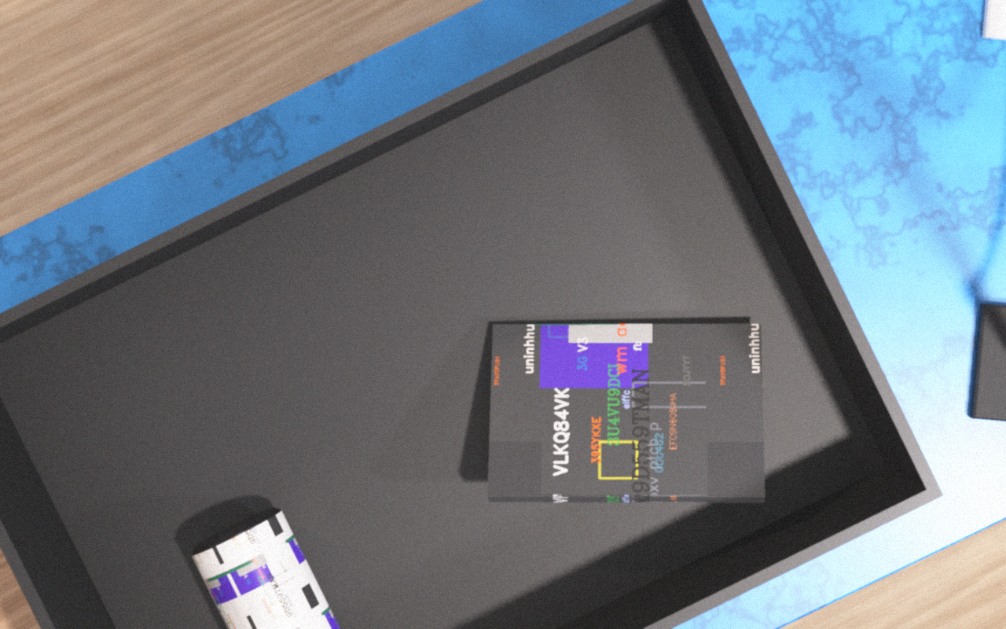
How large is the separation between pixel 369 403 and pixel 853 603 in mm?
889

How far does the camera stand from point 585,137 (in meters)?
1.747

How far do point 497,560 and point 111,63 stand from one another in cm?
92.4

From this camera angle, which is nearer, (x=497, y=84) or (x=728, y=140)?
(x=497, y=84)

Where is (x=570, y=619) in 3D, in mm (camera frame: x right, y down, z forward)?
(52, 233, 1758)

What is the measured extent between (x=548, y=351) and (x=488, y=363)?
52mm

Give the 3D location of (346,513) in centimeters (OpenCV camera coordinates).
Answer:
(-11.9, 15.1, 175.6)

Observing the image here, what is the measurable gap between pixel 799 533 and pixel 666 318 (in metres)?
0.202

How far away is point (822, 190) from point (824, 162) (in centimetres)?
2.2

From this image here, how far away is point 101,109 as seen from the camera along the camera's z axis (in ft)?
8.036

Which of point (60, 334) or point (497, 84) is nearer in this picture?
point (497, 84)

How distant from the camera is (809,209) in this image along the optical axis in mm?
1752

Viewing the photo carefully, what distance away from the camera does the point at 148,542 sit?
1.757 meters

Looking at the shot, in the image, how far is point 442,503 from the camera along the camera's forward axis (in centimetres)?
175.6

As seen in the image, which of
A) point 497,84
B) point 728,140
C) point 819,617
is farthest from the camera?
point 819,617

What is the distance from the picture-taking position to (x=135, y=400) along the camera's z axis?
5.753 feet

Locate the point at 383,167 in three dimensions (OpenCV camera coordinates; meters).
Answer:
(-0.090, -0.111, 1.748)

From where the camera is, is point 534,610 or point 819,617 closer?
point 534,610

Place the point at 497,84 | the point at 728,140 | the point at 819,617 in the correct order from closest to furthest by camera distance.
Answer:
the point at 497,84 → the point at 728,140 → the point at 819,617

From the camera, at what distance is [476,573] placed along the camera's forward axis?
5.765 feet

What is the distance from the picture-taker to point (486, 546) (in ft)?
5.763

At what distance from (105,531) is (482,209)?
378 millimetres

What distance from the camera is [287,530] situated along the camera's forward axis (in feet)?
5.612
